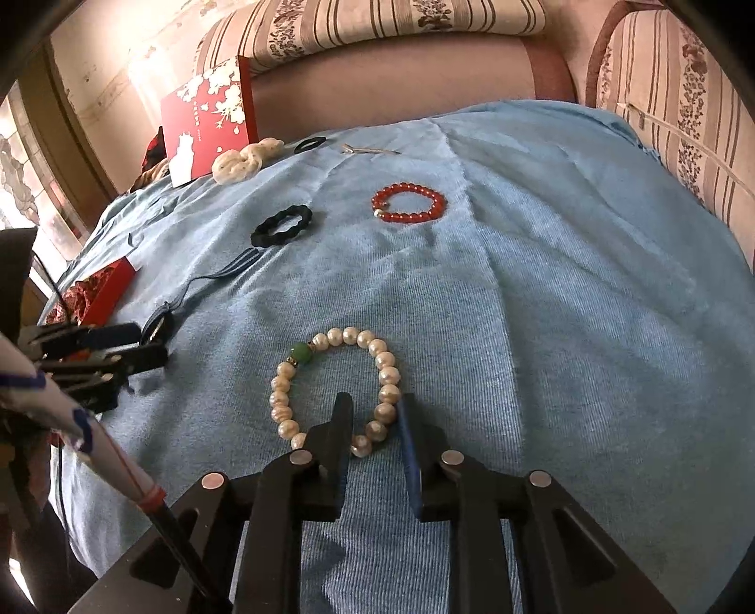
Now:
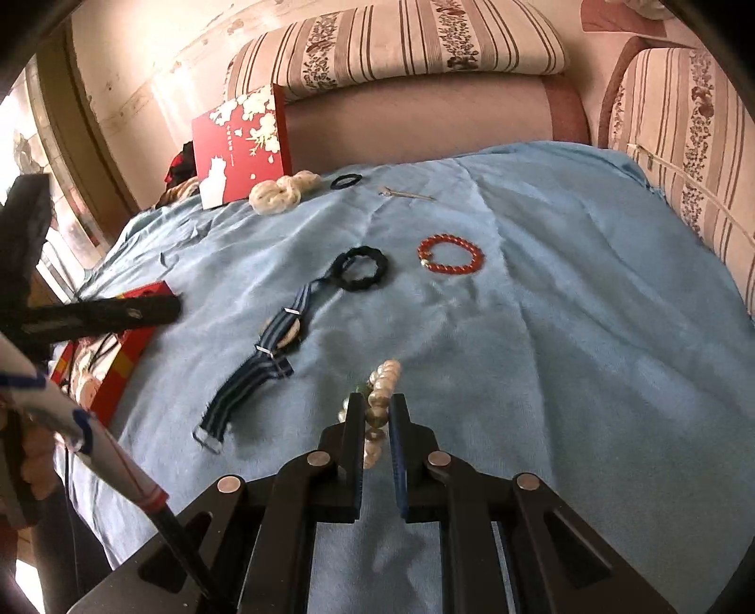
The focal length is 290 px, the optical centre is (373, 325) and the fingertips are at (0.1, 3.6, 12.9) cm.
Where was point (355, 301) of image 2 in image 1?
[296, 257]
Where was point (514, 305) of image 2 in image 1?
[479, 250]
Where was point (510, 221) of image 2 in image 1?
[479, 166]
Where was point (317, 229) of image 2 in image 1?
[270, 191]
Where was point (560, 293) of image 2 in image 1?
[537, 238]
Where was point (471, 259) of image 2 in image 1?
[431, 206]
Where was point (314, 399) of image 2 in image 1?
[237, 365]
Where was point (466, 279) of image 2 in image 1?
[424, 226]
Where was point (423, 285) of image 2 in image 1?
[373, 234]
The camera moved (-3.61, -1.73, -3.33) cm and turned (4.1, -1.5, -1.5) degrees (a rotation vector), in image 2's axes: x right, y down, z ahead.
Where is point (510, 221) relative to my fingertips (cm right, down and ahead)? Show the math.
Match in image 1: (479, 166)
Lens distortion: too large to triangulate
Depth ≈ 25.3 cm
Right of the camera ≈ 13.7 cm
Down from the camera ≈ -10.4 cm
Offset = (right, down, depth) - fingertips = (13.7, -10.4, 25.3) - (0.1, 3.6, 12.9) = (13.6, -14.0, 12.4) cm
Would the fingertips close on that exact spot? no
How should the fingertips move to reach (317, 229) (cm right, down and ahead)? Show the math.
Match in image 1: (270, 191)
Lens distortion: too large to triangulate
Depth ≈ 32.9 cm
Right of the camera ≈ -6.7 cm
Down from the camera ≈ -11.5 cm
Offset = (right, down, depth) - fingertips = (-6.7, -11.5, 32.9) - (0.1, 3.6, 12.9) = (-6.8, -15.1, 20.0) cm
Would the fingertips close on that exact spot? no
